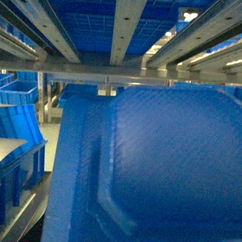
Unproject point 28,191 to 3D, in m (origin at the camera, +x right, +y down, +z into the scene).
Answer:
(-0.319, 0.244, 0.777)

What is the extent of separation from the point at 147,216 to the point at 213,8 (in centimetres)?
35.8

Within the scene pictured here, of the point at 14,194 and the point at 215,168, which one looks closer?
the point at 215,168

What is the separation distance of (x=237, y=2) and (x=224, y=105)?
288 millimetres

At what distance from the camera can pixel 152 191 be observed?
0.07 meters

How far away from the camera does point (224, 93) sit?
0.270ft

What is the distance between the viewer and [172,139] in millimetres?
74

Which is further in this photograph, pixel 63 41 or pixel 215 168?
pixel 63 41

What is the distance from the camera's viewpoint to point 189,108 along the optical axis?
3.10 inches

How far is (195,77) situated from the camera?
90.1 cm

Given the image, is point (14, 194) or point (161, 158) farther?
point (14, 194)

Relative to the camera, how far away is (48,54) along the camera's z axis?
0.81 metres

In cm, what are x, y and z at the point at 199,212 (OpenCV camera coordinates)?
(2.3, 2.7, 6.7)

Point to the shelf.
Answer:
(124,23)

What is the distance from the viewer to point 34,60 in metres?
0.81

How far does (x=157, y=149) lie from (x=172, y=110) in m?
0.01

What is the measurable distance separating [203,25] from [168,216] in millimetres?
392

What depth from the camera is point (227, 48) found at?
0.62 meters
